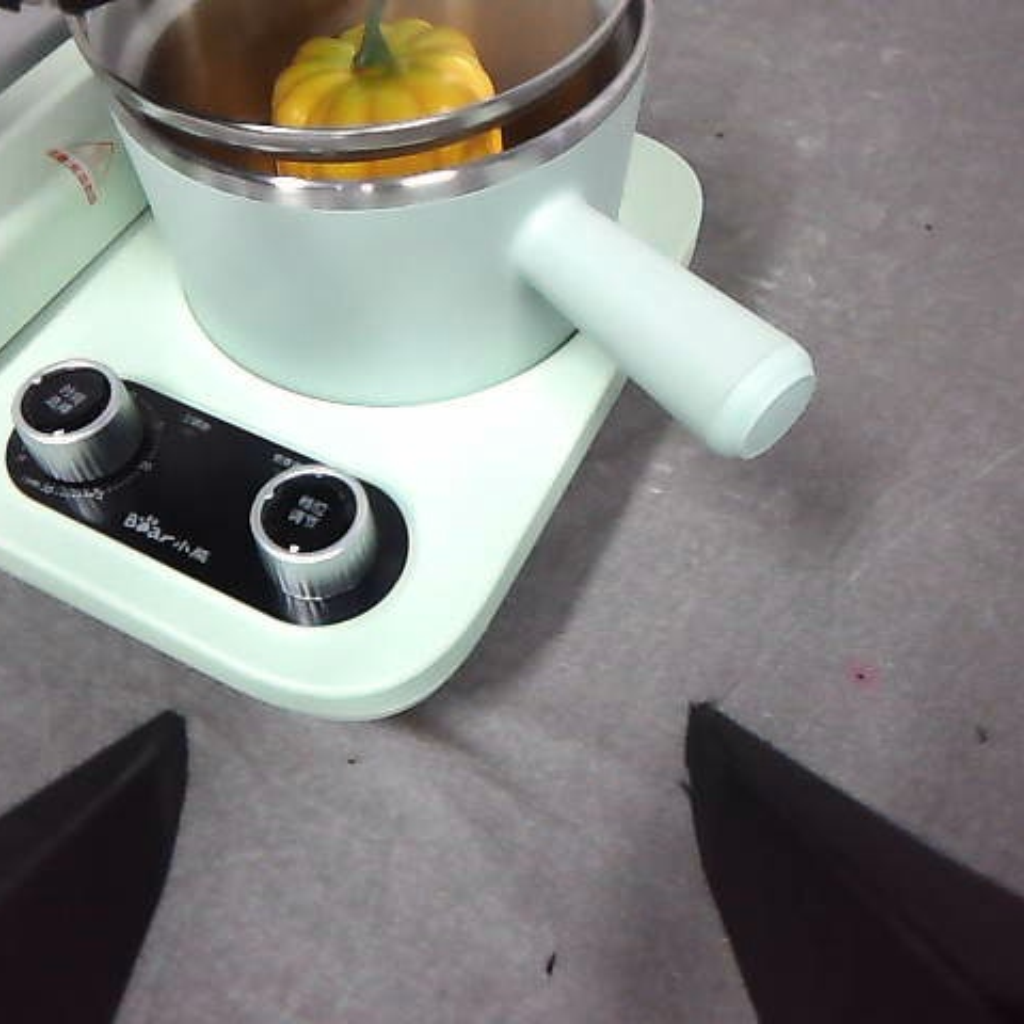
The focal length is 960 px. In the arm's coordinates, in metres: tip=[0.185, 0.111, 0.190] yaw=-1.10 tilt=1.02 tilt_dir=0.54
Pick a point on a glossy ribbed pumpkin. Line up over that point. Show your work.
Glossy ribbed pumpkin: pixel (387, 80)
Spot straight below the gripper: (499, 1003)
Gap right in the image: about -0.021 m
Gap up in the image: about 0.247 m
Image right, in the arm's axes = (cos(yaw), sin(yaw)) = (cos(-1.10), sin(-1.10)) = (0.454, -0.891)
Image up, in the arm's axes = (-sin(yaw), cos(yaw)) = (0.891, 0.454)
Move = gap right * image right + gap up * image up = -0.021 * (0.454, -0.891) + 0.247 * (0.891, 0.454) = (0.211, 0.131) m
New position = tip + move = (0.185, 0.111) + (0.211, 0.131) = (0.396, 0.242) m
Distance to move = sqrt(0.211^2 + 0.131^2) = 0.248 m
Lined up before moving (within 0.02 m)? 0.248 >= 0.02, so no
